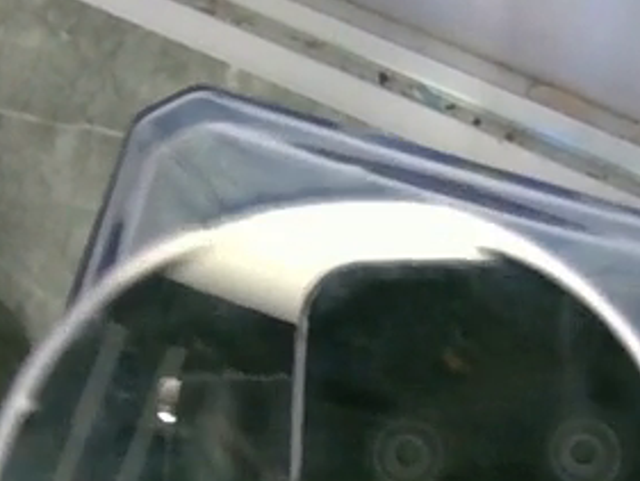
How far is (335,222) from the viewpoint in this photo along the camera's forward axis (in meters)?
0.091

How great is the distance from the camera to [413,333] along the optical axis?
0.089 meters

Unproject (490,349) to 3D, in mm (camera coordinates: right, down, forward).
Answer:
(16, 10, 88)

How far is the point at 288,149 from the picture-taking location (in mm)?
99

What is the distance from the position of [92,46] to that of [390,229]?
0.322m

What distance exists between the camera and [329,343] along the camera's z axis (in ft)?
0.297

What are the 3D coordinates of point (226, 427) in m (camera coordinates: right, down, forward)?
(-0.008, 0.017, 0.091)

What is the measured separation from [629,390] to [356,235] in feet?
0.093

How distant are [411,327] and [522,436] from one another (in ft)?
0.046

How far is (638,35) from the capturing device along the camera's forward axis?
332 millimetres

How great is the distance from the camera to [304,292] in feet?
0.298

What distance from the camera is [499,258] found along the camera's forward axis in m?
0.088

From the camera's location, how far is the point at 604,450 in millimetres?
86

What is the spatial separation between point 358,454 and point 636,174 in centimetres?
30.5

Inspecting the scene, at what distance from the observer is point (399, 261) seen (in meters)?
0.089

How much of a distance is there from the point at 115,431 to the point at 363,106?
0.296m

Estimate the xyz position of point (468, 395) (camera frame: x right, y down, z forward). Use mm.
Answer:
(14, 14, 88)
